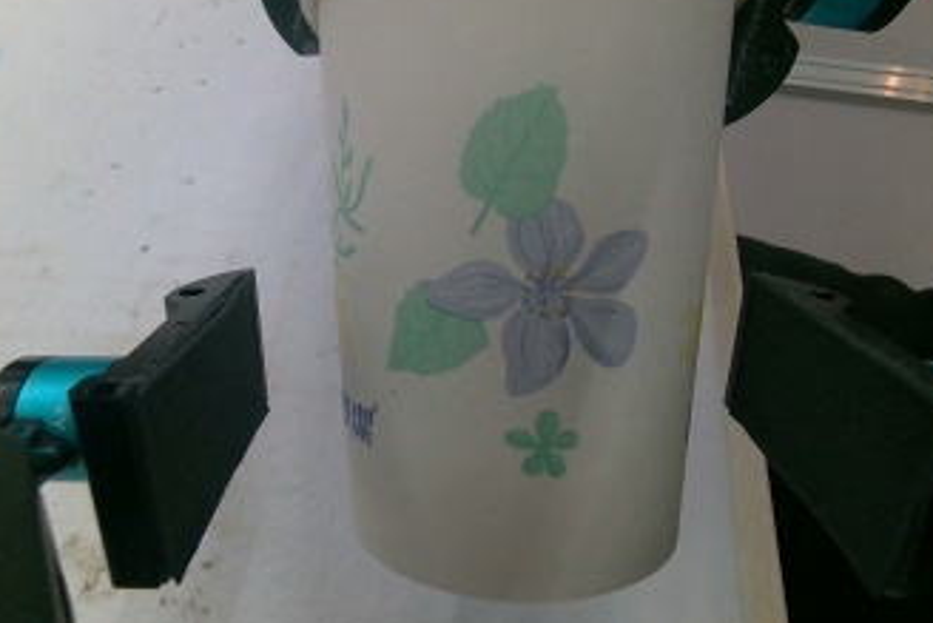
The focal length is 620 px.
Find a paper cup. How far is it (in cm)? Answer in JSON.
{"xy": [527, 69], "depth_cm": 6.6}
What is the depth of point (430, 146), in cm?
7.0
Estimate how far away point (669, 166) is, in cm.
7.2
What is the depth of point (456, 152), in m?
0.07
